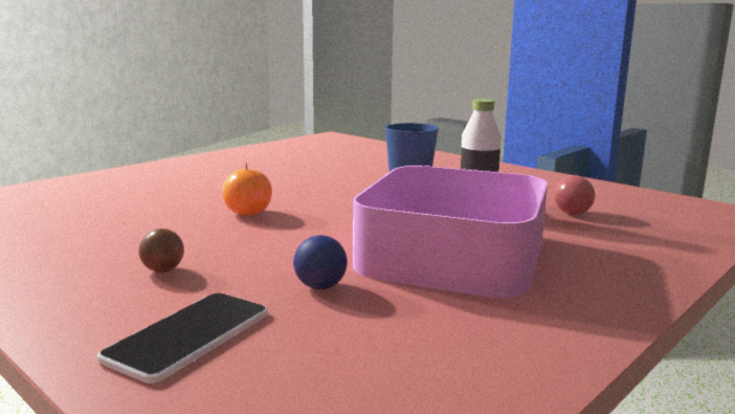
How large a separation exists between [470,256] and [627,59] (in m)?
1.523

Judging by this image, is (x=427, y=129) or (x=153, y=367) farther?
(x=427, y=129)

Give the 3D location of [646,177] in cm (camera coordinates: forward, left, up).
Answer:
(259.3, -113.0, 11.9)

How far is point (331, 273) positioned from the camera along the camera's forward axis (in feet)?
2.104

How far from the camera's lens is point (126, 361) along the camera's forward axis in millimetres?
509

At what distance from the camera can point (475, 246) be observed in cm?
64.6

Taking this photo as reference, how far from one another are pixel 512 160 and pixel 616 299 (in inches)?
62.53

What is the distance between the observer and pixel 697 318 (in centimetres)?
66.6

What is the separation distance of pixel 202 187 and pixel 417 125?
37.2cm

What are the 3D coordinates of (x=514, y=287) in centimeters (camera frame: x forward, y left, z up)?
(65.3, -15.0, -8.2)

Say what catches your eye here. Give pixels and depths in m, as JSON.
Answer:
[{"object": "phone", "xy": [181, 338], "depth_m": 0.546}, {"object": "ball", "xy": [320, 262], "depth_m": 0.637}]

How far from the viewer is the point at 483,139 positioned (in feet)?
2.890

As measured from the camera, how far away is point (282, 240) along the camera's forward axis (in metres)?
0.811

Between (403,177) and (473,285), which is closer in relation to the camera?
(473,285)

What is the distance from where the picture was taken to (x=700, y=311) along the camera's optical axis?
67.1 centimetres

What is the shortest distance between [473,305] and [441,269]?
0.052 meters

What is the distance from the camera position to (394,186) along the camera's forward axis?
85.0 cm

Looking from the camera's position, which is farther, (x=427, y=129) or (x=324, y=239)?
(x=427, y=129)
